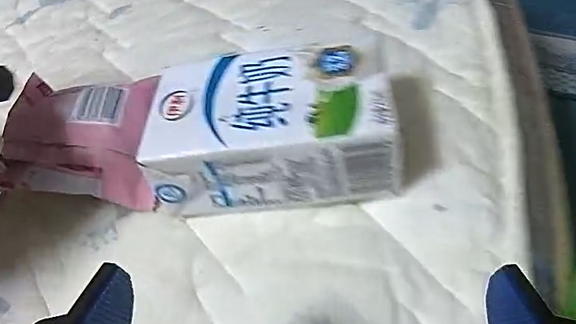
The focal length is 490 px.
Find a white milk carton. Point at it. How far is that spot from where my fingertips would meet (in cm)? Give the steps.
Where the fingertips would meet: pixel (313, 271), depth ≈ 12.9 cm
White milk carton: pixel (276, 128), depth ≈ 19.0 cm
Forward = object depth − fingertip depth = 19.0 − 12.9 = 6.1 cm
Right of the fingertips ≈ -1.4 cm
Down from the fingertips ≈ -4.0 cm
Distance = √(forward² + right² + down²) = √(6.1² + (-1.4)² + (-4.0)²) = 7.4 cm
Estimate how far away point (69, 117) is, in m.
0.240
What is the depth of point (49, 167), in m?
0.229
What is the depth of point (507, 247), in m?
0.182
